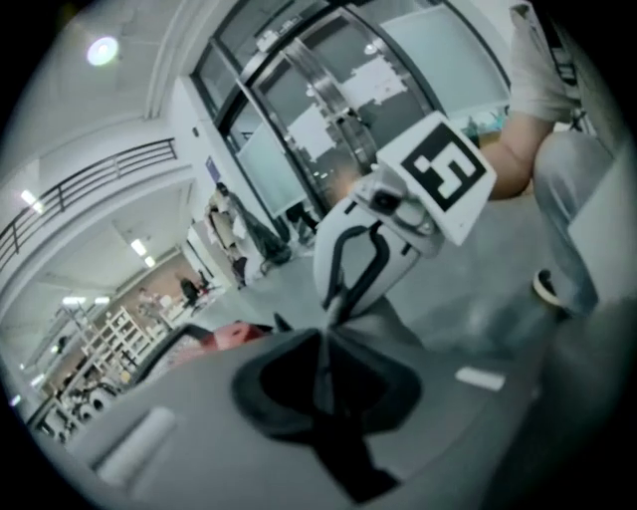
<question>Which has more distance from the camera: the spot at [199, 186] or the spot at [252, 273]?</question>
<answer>spot at [199, 186]</answer>
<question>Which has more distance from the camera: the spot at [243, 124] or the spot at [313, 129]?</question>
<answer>spot at [243, 124]</answer>
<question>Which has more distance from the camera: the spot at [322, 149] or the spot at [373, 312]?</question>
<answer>spot at [322, 149]</answer>
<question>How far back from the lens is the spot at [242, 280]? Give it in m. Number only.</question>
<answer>2.09</answer>
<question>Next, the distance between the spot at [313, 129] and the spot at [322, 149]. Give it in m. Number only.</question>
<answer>0.25</answer>
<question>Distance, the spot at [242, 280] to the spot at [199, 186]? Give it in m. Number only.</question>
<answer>2.37</answer>
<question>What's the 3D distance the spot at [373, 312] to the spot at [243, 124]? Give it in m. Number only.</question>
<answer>2.88</answer>
